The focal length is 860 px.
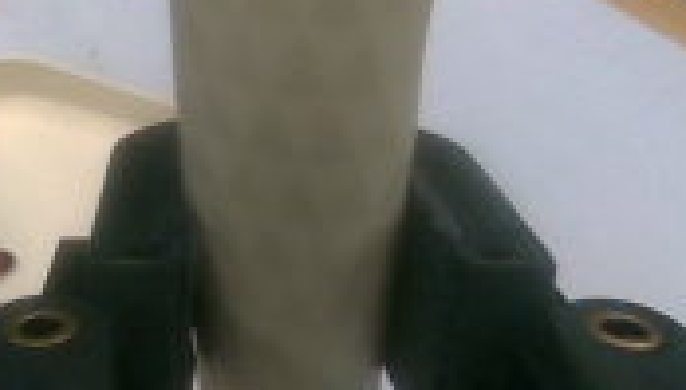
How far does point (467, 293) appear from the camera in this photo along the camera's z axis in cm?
7.8

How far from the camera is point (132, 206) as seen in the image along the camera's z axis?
0.083 metres

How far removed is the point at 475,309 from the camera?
7.9 cm

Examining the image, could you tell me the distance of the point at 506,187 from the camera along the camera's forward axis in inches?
14.31

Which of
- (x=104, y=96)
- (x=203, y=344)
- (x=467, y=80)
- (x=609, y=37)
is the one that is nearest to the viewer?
(x=203, y=344)

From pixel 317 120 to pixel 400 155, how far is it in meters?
0.011

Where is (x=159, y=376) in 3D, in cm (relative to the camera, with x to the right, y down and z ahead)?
(-1.7, 1.7, 7.7)

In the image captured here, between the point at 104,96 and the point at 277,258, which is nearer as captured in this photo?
the point at 277,258

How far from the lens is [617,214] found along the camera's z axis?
1.209 feet

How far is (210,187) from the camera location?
0.082 m

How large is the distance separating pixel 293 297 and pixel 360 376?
0.016 meters

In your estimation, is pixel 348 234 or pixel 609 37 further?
pixel 609 37

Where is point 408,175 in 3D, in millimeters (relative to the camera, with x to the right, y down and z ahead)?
(6, -2, 88)

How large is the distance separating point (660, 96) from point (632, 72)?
19 mm

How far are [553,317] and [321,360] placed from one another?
2.6 cm

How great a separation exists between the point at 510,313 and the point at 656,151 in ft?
1.153

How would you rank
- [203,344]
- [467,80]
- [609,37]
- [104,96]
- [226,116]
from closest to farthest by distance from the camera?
[226,116] → [203,344] → [104,96] → [467,80] → [609,37]

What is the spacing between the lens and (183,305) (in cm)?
7.7

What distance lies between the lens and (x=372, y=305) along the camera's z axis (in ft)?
0.300

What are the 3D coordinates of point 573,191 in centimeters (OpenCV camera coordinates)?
(9.3, -0.2, 37.3)

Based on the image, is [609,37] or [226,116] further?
[609,37]

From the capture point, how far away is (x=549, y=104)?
0.415 m
